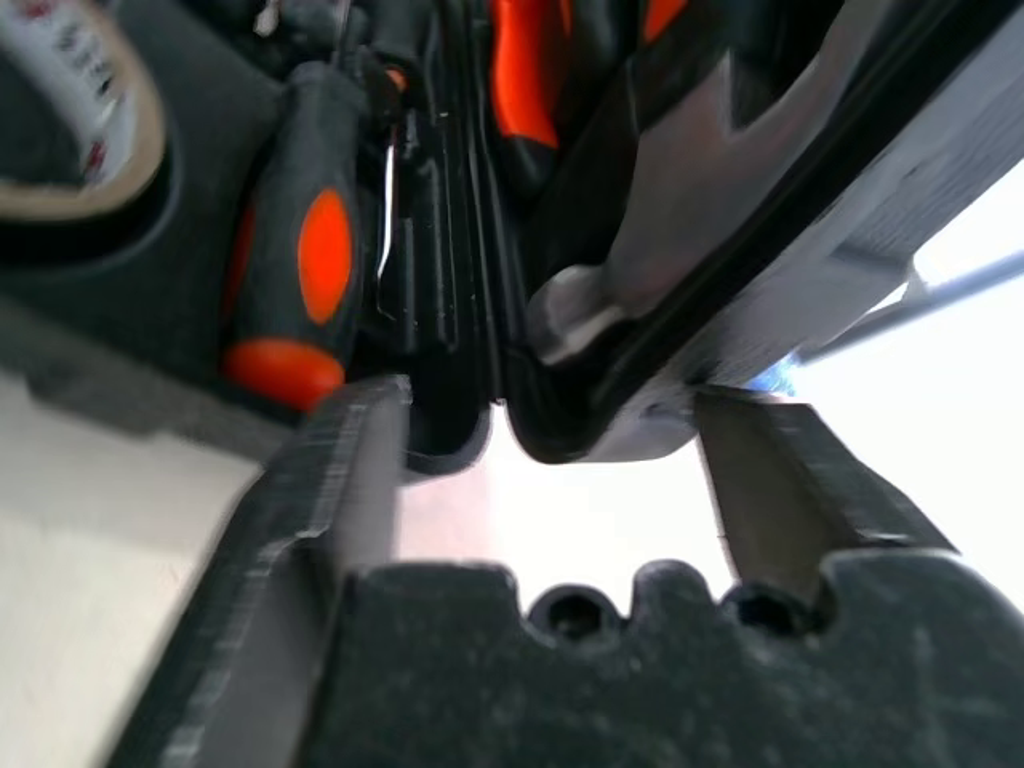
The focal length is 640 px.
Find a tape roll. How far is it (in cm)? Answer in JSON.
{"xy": [116, 152], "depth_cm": 12.4}
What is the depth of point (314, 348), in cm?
13.0
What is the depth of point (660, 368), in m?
0.104
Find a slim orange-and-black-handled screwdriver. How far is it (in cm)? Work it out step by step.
Pixel: (293, 292)
Edge pixels: (242, 225), (359, 244)
Apparent span = sqrt((359 - 242)^2 + (244 - 225)^2) = 119 px
Physical span ≈ 2.6 cm
Depth = focal length * physical span / apparent span = 640 * 2.6 / 119 = 14.0 cm
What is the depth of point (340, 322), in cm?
13.9
